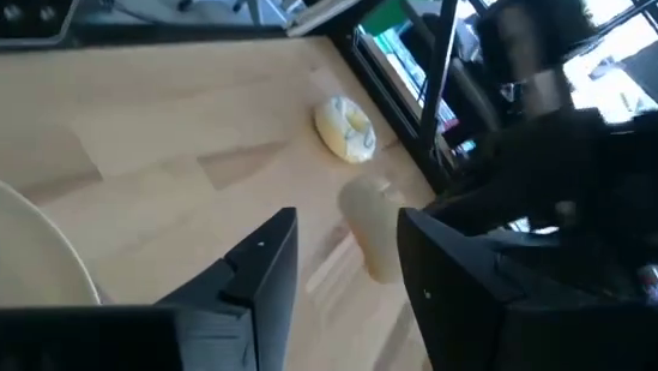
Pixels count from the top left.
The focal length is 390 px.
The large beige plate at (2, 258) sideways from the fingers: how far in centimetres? left 14.0cm
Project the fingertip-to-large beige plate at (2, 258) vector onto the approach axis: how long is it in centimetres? 3.6cm
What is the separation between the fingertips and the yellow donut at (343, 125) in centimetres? 30.5cm
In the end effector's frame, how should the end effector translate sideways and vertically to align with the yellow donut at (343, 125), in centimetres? right 1.4cm, then down 5.8cm
